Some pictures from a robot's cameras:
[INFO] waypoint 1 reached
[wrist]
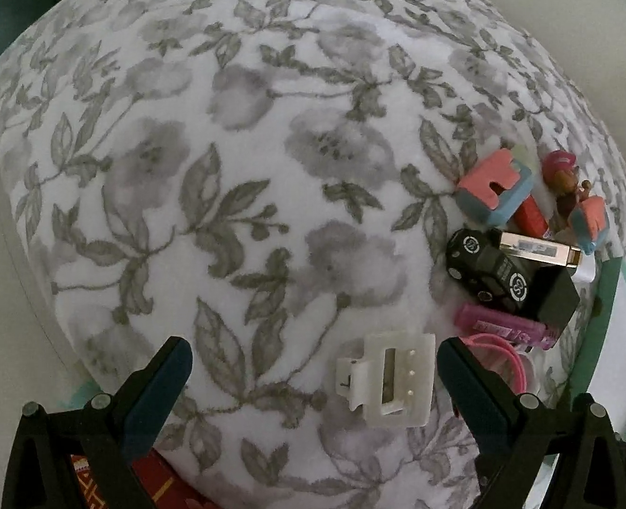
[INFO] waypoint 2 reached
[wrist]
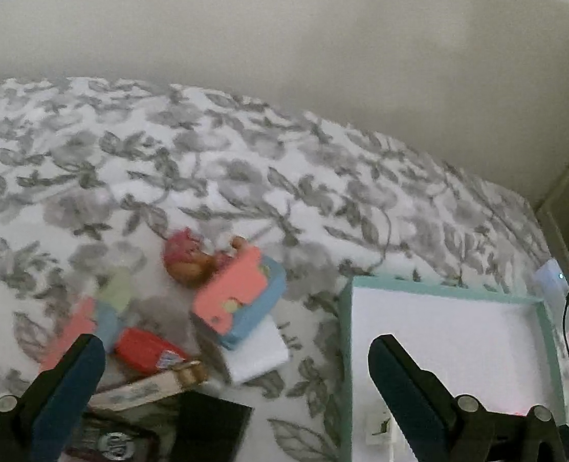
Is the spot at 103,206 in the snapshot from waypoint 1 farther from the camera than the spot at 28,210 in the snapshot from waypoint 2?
No.

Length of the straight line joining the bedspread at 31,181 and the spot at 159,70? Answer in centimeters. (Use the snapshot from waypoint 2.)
29.6 centimeters.

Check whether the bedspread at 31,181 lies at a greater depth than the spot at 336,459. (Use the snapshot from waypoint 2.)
Yes.

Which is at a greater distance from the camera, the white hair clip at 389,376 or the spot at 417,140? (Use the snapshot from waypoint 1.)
The spot at 417,140.

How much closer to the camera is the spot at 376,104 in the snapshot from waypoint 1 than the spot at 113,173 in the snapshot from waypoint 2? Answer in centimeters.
10.2 centimeters.

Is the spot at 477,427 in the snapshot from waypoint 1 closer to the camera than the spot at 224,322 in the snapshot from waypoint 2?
Yes.

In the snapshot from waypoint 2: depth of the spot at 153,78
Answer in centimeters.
45.8 centimeters.

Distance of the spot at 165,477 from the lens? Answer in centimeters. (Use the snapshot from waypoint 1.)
11.9 centimeters.

